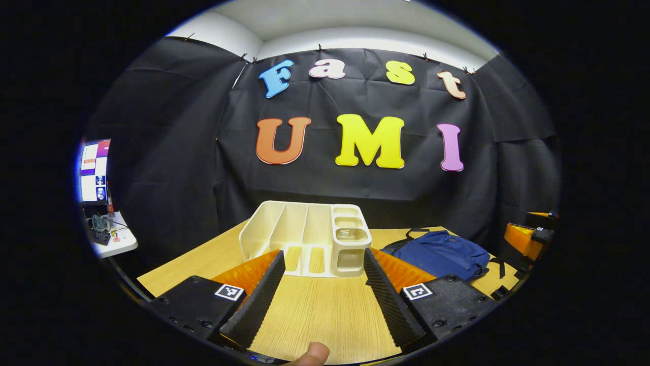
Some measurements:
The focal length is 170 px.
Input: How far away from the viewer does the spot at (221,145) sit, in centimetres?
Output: 75.2cm
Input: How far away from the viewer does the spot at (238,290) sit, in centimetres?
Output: 6.3cm
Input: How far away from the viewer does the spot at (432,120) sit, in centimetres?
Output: 64.7cm
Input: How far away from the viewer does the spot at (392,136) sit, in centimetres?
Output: 70.4cm
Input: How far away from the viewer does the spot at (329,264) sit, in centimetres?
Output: 43.9cm
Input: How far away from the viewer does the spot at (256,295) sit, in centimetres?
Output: 6.9cm
